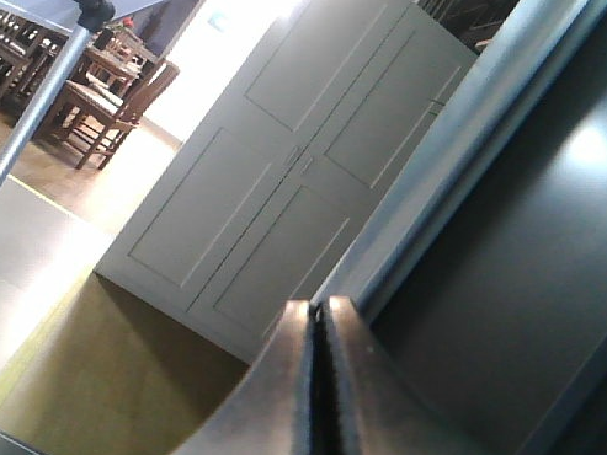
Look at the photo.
What's the z-distance of the pale grey cabinet located at x=294, y=154 from the camera in cm? Format: JSON
=> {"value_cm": 271}
What depth does the camera see the surface at x=155, y=448 at in cm? Format: JSON
=> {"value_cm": 197}
the depth at the surface at x=191, y=247 in cm? Format: JSON
=> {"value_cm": 289}
More than 390 centimetres between the camera and the surface at x=367, y=3? Format: JSON
=> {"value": false}
Distance of the surface at x=163, y=417 from the lens in cm? Format: JSON
=> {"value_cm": 216}
Let me know the depth of the surface at x=134, y=301. Give it in cm. Format: JSON
=> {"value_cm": 287}
Where along the depth axis is the surface at x=228, y=277, counting from the camera in cm? Format: JSON
=> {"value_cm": 293}
If I'm looking through this camera, how far away is the surface at x=20, y=317 in cm? Format: JSON
=> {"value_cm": 217}
